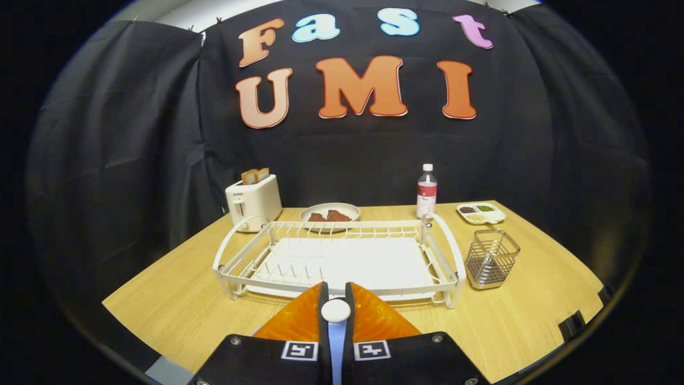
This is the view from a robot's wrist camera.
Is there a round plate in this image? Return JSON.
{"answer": true}
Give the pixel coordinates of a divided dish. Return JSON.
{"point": [480, 213]}
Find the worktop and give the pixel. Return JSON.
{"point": [184, 302]}
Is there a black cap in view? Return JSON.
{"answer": false}
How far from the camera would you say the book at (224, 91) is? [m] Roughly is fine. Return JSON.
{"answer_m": null}
